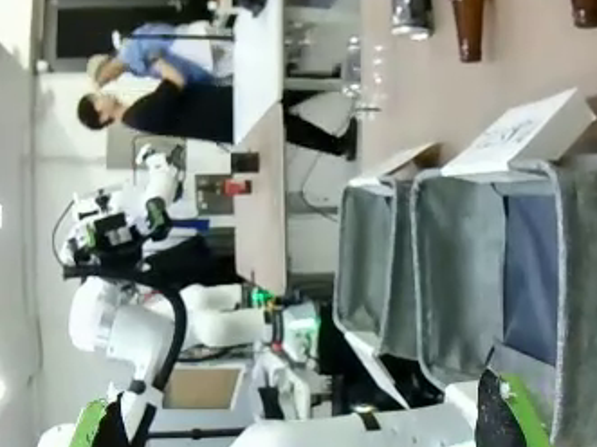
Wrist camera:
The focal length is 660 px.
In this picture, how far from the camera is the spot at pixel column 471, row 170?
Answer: 0.511 m.
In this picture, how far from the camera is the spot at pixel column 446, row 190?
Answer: 0.643 m.
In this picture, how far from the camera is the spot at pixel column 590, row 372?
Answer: 0.386 m.
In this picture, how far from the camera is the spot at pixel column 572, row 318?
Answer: 0.383 m.
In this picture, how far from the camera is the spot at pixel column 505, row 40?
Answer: 0.639 m.
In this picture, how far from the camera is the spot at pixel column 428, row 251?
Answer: 0.659 m.
